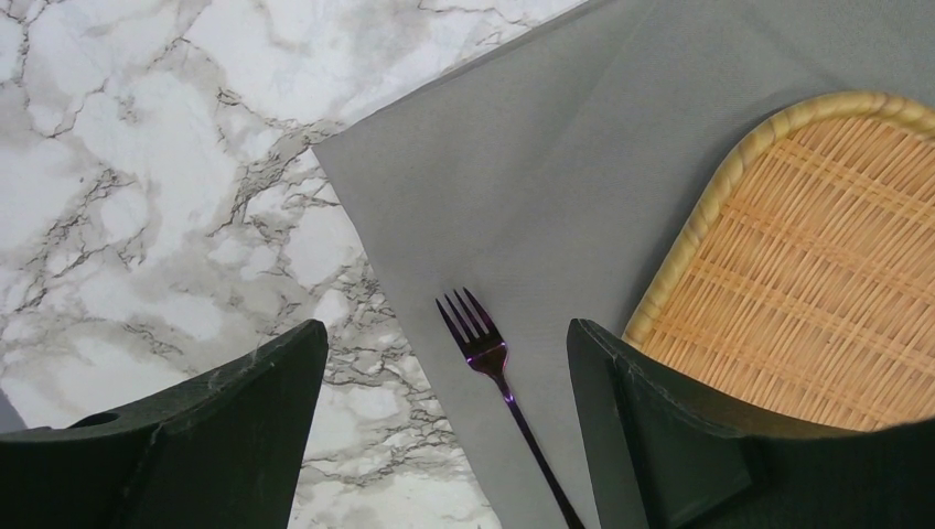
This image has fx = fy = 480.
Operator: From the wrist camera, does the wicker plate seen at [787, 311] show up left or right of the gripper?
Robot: Right!
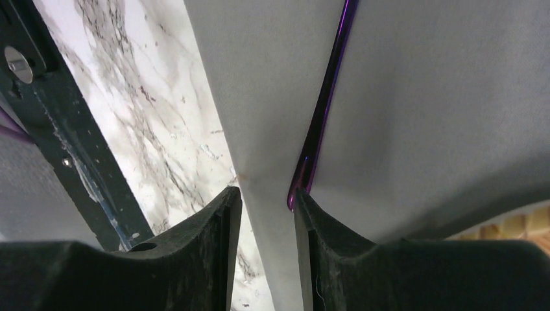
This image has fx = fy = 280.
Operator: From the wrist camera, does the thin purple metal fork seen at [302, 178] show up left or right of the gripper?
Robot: Right!
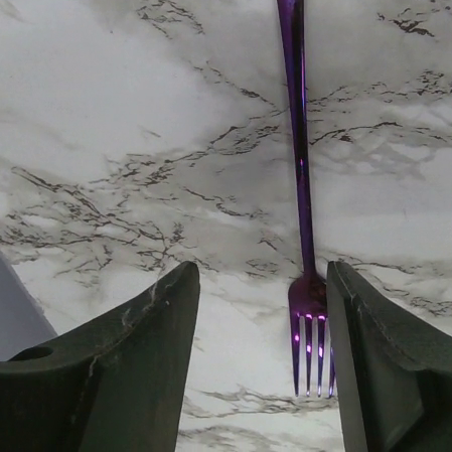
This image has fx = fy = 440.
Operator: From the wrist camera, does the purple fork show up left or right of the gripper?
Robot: Right!
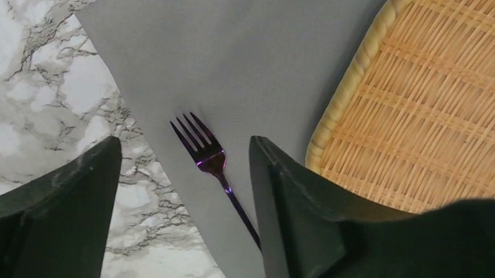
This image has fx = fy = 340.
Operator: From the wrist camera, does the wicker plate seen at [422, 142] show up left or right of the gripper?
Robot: Right!
